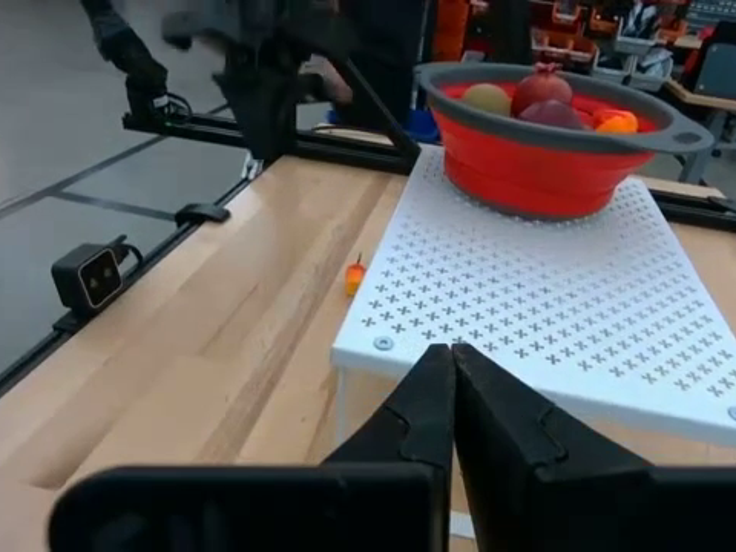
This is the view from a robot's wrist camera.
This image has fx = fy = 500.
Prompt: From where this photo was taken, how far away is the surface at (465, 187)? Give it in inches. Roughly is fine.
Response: Around 15 in.

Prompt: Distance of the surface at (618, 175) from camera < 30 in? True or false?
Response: True.

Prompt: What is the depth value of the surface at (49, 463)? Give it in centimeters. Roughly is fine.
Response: Around 34 cm.

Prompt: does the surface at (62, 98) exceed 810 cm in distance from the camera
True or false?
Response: False.

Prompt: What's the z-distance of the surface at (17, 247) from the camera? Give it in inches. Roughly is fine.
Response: Around 85 in.

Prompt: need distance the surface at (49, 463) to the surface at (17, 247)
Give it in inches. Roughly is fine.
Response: Around 87 in.

